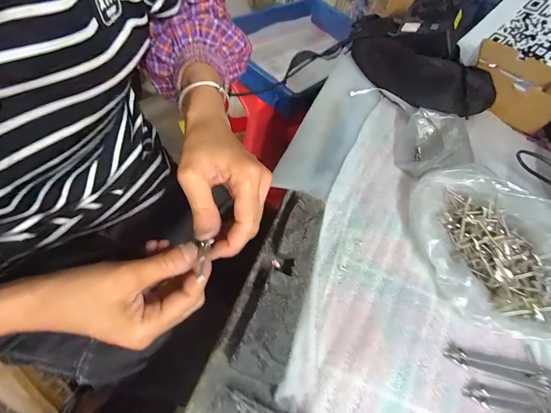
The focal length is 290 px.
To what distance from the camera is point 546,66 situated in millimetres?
519

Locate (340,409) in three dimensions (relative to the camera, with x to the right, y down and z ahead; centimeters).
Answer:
(5.1, 15.8, 22.4)

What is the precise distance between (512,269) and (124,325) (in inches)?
14.51

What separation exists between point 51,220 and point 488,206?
1.560 feet

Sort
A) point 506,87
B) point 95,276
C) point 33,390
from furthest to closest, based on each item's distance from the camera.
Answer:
1. point 506,87
2. point 33,390
3. point 95,276

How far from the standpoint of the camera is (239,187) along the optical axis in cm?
23.0

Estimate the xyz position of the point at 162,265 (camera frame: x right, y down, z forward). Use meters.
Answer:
(-0.084, 0.044, 0.224)

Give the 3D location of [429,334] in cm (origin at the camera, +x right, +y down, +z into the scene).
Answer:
(14.7, 12.1, 26.8)

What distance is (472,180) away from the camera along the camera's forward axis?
33.9cm

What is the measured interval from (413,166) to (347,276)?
19.1 cm

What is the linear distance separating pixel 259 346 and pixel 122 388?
0.972ft

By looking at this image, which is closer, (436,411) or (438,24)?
(436,411)

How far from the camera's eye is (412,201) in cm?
33.5

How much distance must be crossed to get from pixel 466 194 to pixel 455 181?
0.04 m

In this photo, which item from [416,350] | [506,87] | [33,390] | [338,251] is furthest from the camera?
[506,87]

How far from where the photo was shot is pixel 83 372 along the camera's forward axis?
0.31m

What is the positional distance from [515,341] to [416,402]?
0.427 feet

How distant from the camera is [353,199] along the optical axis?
342 mm

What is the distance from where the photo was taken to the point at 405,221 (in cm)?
33.6

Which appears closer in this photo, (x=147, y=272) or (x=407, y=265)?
(x=147, y=272)

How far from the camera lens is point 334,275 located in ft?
0.95

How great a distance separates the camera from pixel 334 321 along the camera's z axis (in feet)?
0.86

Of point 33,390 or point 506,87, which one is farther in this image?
point 506,87
